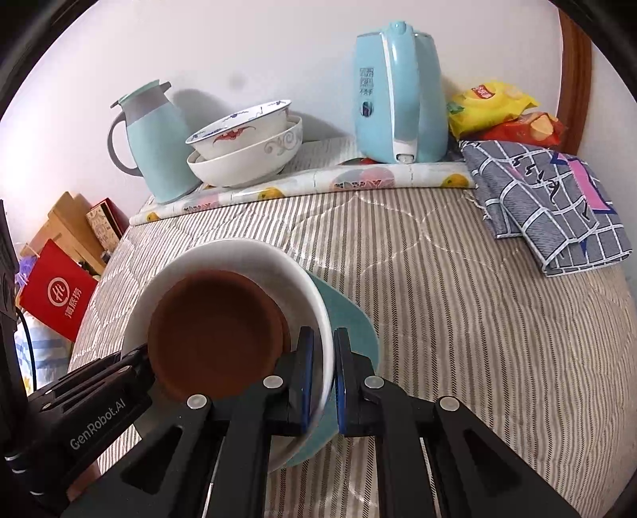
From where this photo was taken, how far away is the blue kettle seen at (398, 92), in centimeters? Its depth is about 19.1 cm.
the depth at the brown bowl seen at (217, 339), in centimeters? Its depth is about 11.9 cm.
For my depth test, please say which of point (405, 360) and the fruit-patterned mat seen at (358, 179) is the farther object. It's the fruit-patterned mat seen at (358, 179).
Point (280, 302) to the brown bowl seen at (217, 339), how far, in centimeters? About 4.0 cm, straight-line.
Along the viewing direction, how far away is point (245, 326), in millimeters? About 120 mm.
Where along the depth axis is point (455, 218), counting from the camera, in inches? 9.9 in or so.
